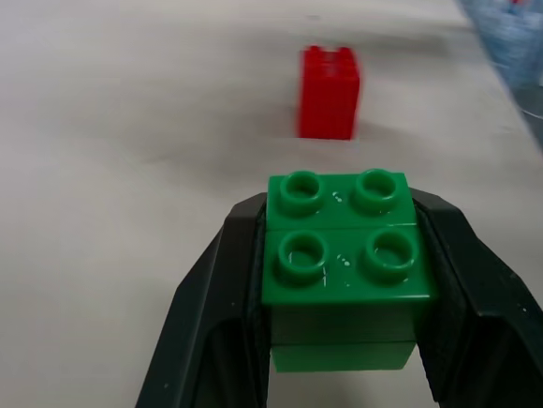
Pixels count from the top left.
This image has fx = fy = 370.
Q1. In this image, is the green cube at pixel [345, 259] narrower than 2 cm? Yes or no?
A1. No

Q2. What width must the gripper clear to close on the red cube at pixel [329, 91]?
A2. About 3.0 cm

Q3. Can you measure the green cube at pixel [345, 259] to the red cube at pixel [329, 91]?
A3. About 13.5 cm

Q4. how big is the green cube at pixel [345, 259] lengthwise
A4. About 4.5 cm

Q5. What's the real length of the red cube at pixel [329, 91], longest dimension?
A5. About 4.8 cm

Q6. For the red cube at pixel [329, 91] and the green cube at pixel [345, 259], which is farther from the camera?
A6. The red cube

